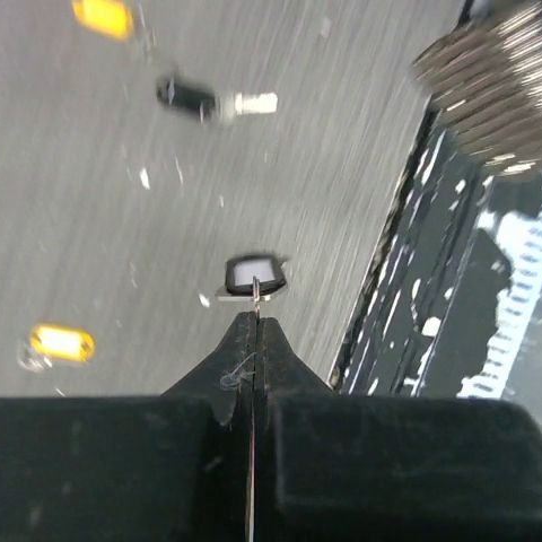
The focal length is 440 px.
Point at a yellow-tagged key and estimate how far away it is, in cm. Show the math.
Position in the image: (107, 17)
Opposite edges: (78, 20), (132, 20)
Size in the image = 132 - 78 = 54 px
Actual size ≈ 4.3 cm
Depth = focal length · actual size / size in the image = 440 · 4.3 / 54 = 35.0 cm
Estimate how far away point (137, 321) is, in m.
0.352
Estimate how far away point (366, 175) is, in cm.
34.9
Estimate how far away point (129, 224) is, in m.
0.349
